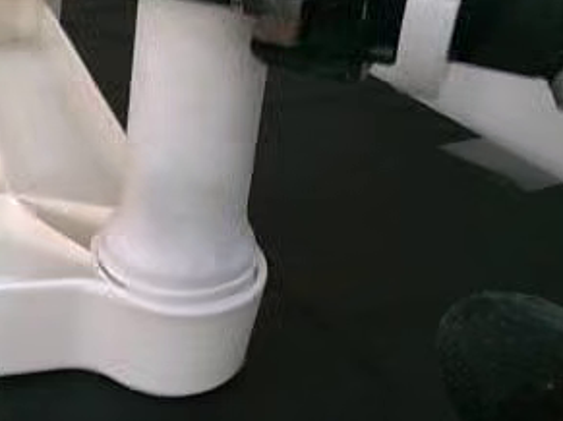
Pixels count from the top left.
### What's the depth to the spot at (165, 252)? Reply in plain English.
Depth: 23.2 centimetres.

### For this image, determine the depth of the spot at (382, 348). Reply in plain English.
About 29.1 centimetres from the camera.

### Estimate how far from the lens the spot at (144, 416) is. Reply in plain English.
Depth: 23.8 centimetres.

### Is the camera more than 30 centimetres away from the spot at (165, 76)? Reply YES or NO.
NO.

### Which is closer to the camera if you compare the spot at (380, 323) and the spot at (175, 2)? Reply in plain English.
The spot at (175, 2) is closest.

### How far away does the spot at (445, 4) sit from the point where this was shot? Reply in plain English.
Around 16.8 centimetres.

